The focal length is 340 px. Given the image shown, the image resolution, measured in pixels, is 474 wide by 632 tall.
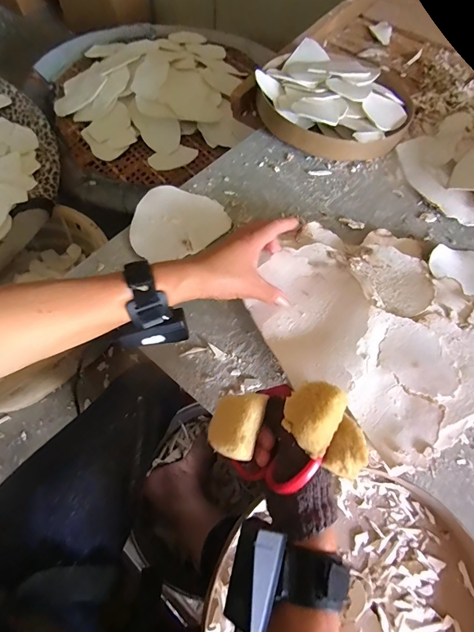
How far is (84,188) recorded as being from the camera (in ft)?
3.085

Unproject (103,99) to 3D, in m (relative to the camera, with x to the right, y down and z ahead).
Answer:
(-0.392, -0.638, 1.001)

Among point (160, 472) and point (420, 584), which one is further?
point (160, 472)

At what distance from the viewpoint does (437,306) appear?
41.1 centimetres

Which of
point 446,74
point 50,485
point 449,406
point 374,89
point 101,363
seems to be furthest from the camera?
point 101,363

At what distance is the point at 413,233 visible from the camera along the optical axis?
21.94 inches

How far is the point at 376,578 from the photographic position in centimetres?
36.5

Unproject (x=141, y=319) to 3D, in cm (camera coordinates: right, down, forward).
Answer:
(-8.8, 0.3, 31.0)

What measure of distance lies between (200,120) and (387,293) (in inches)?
32.21

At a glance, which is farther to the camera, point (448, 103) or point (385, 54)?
point (385, 54)

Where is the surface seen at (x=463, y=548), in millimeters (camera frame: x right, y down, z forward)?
(250, 258, 376)

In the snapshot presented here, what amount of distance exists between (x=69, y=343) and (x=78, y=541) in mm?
257

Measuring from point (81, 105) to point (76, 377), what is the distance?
2.650 ft

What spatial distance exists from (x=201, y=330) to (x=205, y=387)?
0.080 meters

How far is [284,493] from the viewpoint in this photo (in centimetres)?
28.7

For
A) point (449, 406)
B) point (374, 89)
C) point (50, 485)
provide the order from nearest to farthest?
point (449, 406) < point (50, 485) < point (374, 89)

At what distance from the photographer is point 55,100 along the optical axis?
105.8cm

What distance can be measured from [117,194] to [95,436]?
0.713 metres

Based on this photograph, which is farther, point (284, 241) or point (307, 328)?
point (284, 241)

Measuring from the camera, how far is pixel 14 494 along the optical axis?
0.409 meters

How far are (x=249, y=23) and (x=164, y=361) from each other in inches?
62.69

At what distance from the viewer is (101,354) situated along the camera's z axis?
1.015 m

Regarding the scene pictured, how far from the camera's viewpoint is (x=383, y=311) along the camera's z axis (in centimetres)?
40.2
